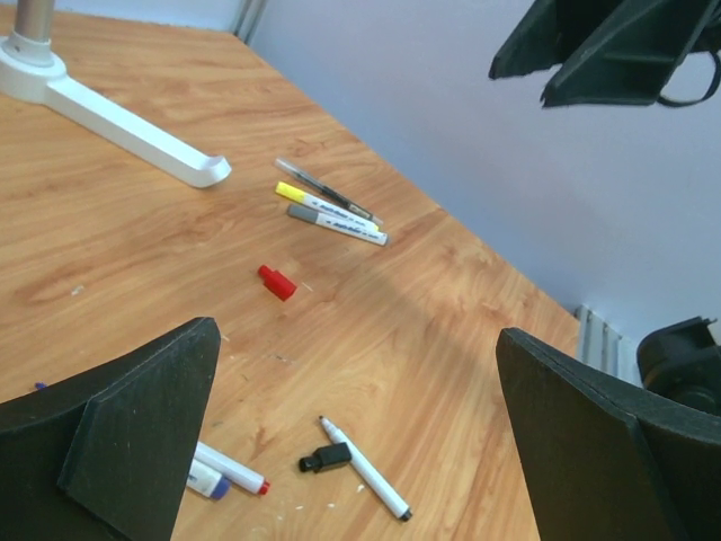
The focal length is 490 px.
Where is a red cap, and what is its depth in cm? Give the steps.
Pixel: (277, 282)
Edges: (259, 269), (291, 294)
Size in the image = √((291 - 259)² + (294 - 269)²) = 41 px
Actual size ≈ 3.4 cm
Depth = focal length × actual size / size in the image = 490 × 3.4 / 41 = 40.6 cm
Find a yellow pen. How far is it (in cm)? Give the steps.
Pixel: (291, 192)
Edges: (276, 186), (376, 231)
Size in the image = √((376 - 276)² + (231 - 186)²) = 110 px
Actual size ≈ 11.8 cm
Depth = focal length × actual size / size in the image = 490 × 11.8 / 110 = 52.6 cm
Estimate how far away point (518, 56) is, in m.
0.256
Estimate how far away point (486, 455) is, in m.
0.391
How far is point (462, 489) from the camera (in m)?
0.352
